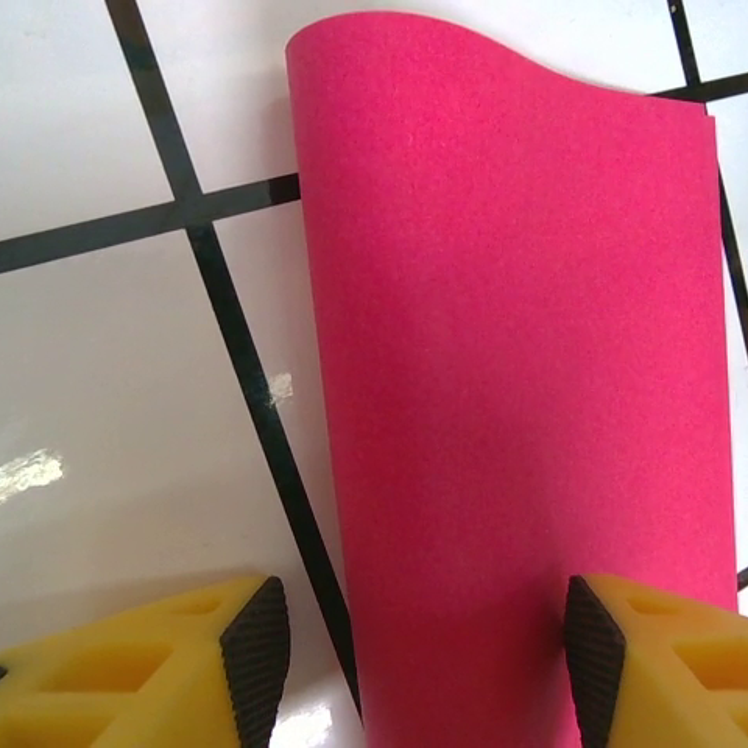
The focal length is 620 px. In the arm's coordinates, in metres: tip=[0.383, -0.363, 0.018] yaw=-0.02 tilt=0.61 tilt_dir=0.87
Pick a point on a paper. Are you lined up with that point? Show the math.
Paper: at (515, 232)
Spot straight below the gripper: (425, 602)
Gap right in the picture: about 0.012 m
Gap up in the picture: about 0.056 m
Picture right, in the arm's axes = (cos(yaw), sin(yaw)) = (cos(-0.02), sin(-0.02)) = (1.000, -0.020)
Picture up, in the arm's axes = (-sin(yaw), cos(yaw)) = (0.020, 1.000)
Move = gap right * picture right + gap up * picture up = 0.012 * (1.000, -0.020) + 0.056 * (0.020, 1.000) = (0.013, 0.056) m
New position = tip + move = (0.383, -0.363) + (0.013, 0.056) = (0.396, -0.307) m
Distance to move = sqrt(0.013^2 + 0.056^2) = 0.057 m
Lined up (within 0.02 m)? 0.057 >= 0.02, so no
